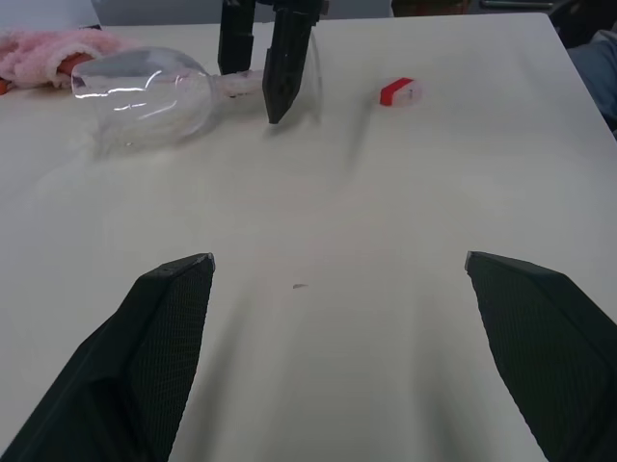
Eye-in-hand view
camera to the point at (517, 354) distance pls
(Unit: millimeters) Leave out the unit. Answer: 79
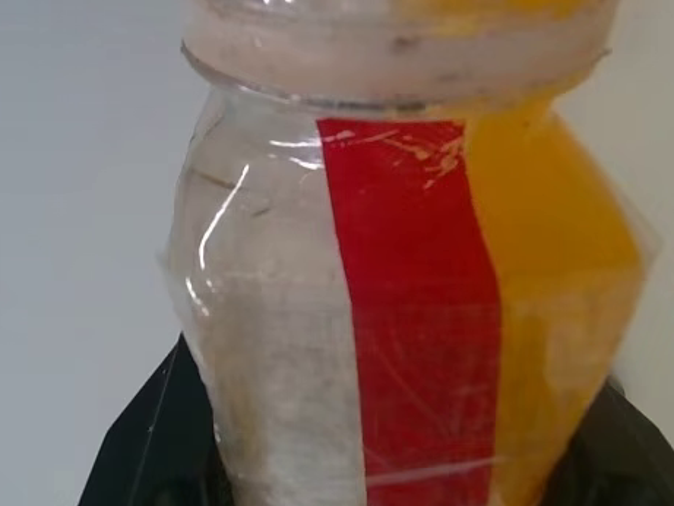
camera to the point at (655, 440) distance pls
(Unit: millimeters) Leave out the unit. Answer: 70
